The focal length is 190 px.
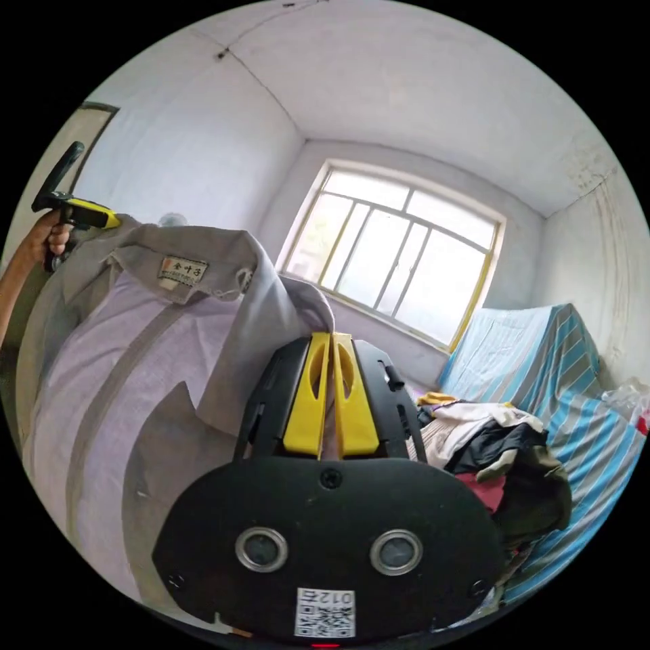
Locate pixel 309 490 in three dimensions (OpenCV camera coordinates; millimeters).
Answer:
(-4, 43, 41)

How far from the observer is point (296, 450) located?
0.188ft

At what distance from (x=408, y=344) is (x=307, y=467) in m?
2.125

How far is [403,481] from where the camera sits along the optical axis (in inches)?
1.64

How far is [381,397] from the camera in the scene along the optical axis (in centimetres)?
7.4

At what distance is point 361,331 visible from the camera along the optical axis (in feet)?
6.970

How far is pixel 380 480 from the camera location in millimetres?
43

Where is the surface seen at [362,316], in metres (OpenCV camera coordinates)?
(0.411, -0.159, 2.122)

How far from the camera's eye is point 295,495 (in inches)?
1.54

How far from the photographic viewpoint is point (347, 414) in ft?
0.226

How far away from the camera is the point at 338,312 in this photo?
2.201 metres

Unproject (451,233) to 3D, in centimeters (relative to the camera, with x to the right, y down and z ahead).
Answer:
(148.4, -113.7, 178.9)

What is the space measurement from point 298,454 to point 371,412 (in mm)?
32

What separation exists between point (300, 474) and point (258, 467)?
13 mm

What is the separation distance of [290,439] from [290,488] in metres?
0.020

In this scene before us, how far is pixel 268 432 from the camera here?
61 mm
